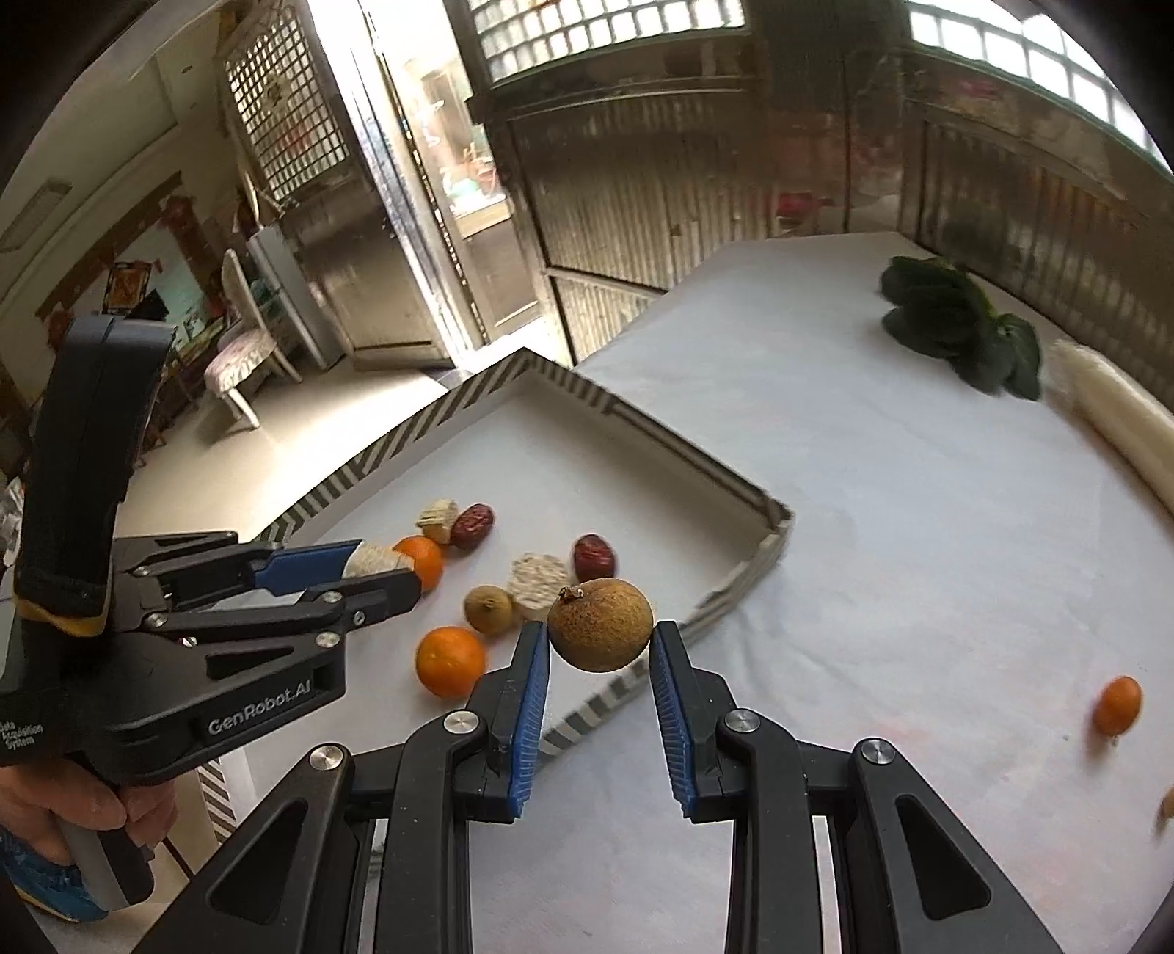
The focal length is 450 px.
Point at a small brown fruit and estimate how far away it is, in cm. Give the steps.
Location: (486, 604)
Edge pixels: (489, 585), (489, 636)
Apparent size = 636 - 585 = 51 px
True size ≈ 2.4 cm
Depth = focal length × true size / apparent size = 450 × 2.4 / 51 = 21.2 cm
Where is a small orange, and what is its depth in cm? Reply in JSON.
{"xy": [450, 654], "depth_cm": 18.3}
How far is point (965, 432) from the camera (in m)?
0.23
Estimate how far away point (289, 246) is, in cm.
158.7
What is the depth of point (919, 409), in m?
0.24
